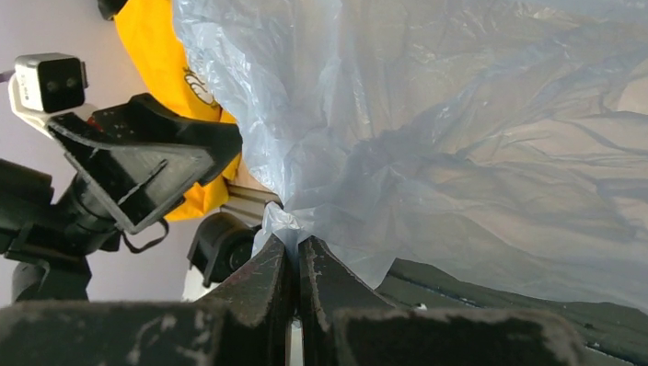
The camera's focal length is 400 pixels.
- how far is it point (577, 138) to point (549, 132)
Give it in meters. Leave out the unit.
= 0.016
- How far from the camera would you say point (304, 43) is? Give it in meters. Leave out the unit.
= 0.205
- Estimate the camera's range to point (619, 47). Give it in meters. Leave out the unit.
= 0.227
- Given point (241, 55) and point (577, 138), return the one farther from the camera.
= point (577, 138)
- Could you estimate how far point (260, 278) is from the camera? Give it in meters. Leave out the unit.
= 0.088
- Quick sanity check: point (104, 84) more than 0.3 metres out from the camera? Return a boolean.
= true
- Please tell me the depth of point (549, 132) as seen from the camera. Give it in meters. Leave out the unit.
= 0.248
